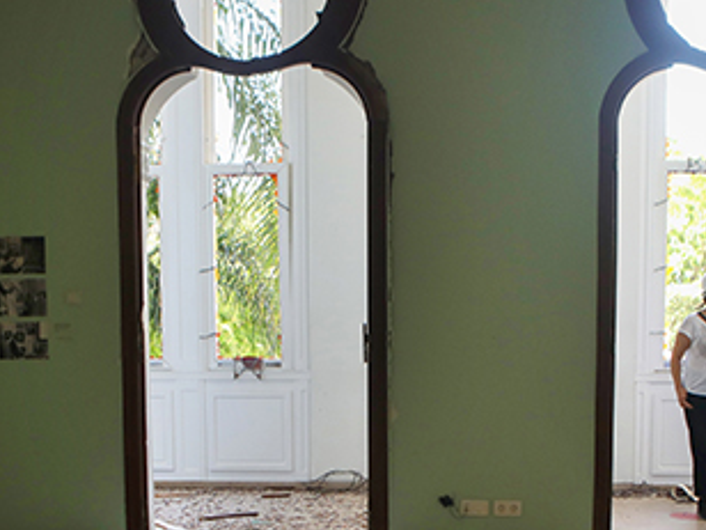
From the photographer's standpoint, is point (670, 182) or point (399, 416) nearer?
point (399, 416)

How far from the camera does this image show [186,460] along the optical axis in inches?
285

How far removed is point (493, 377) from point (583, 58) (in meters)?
1.66

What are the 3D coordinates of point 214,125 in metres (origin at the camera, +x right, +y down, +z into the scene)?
(-0.95, -0.96, 7.26)

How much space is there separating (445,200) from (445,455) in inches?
51.2

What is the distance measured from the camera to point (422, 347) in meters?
5.04

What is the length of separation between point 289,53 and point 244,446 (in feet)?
10.2

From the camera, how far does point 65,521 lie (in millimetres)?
5322

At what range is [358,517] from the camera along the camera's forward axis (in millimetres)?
6100

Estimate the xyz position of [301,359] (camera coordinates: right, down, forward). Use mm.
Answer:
(-359, 684, 7152)

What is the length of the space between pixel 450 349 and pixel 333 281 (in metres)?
2.17

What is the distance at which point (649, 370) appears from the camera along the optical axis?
6810 mm

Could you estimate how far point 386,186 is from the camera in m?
5.06

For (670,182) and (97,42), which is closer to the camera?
(97,42)

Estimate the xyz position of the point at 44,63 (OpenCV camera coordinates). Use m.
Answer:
(-1.55, -1.01, 5.42)

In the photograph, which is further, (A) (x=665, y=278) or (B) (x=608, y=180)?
(A) (x=665, y=278)

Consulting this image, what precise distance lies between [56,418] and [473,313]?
226 cm

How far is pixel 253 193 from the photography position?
7.18 m

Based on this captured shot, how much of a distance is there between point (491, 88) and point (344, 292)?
2.43m

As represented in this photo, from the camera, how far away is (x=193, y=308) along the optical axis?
7230 millimetres

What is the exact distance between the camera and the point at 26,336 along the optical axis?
538cm
